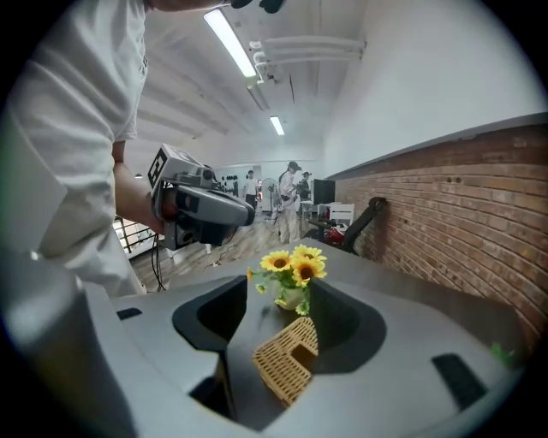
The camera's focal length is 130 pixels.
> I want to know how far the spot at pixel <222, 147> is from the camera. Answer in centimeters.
539.9 centimeters
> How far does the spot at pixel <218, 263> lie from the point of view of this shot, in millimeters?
1804 millimeters
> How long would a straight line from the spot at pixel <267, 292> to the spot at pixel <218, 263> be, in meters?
1.720 meters
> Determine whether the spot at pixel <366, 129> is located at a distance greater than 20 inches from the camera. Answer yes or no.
yes
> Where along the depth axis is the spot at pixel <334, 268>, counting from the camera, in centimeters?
51.3 centimeters
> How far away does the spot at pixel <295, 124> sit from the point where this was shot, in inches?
144.5 inches
